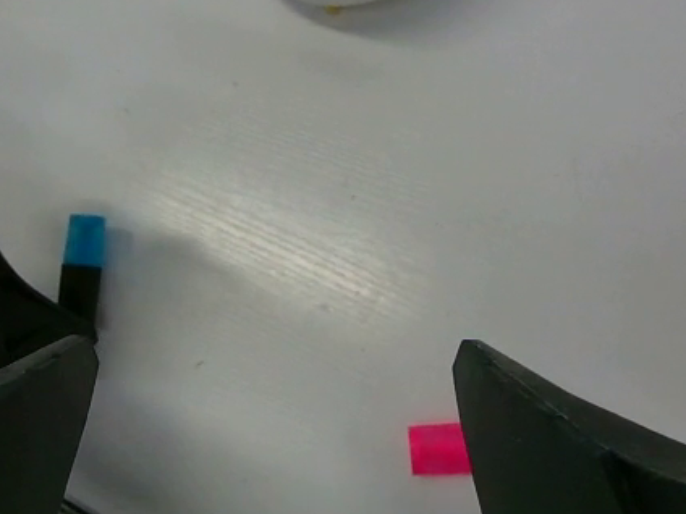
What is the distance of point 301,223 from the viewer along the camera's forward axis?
15.01 inches

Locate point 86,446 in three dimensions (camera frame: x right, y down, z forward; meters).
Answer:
(-0.160, 0.119, 0.382)

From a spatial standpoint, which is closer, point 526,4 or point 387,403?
point 387,403

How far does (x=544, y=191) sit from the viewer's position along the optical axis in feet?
1.179

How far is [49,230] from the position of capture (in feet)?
1.355

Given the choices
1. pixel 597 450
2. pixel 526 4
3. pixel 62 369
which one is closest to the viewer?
pixel 597 450

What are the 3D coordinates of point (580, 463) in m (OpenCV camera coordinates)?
(0.031, 0.027, 0.084)

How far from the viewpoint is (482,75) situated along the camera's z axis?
37.7 cm

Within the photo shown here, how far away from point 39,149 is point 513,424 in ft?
1.342

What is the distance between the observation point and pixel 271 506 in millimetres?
355

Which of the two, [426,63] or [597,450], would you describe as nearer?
[597,450]

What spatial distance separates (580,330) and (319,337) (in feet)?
0.462

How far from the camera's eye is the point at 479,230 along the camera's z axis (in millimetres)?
362

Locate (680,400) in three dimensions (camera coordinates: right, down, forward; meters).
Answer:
(0.169, 0.072, 0.328)

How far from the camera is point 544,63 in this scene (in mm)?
372

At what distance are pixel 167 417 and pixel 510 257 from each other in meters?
0.221

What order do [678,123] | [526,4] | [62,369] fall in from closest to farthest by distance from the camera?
[62,369]
[678,123]
[526,4]

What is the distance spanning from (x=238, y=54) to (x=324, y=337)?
191mm

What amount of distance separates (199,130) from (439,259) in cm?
17.3

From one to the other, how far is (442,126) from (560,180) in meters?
0.072

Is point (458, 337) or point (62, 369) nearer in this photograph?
point (62, 369)

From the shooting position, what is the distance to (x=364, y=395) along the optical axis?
1.171ft

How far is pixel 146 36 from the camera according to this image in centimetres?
42.5
